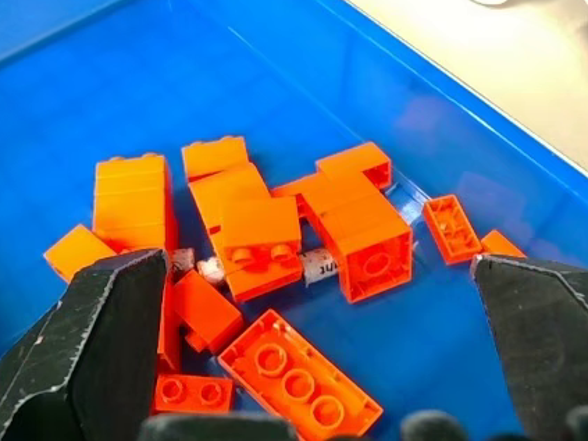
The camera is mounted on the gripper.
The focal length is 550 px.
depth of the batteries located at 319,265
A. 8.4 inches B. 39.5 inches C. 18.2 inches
A
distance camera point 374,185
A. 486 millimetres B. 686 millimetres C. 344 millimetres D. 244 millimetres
D
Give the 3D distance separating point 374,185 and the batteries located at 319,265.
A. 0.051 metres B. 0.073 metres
A
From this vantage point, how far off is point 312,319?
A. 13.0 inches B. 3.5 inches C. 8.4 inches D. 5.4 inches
C
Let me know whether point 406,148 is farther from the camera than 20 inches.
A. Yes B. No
B
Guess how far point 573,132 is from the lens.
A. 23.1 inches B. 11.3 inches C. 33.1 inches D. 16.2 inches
B
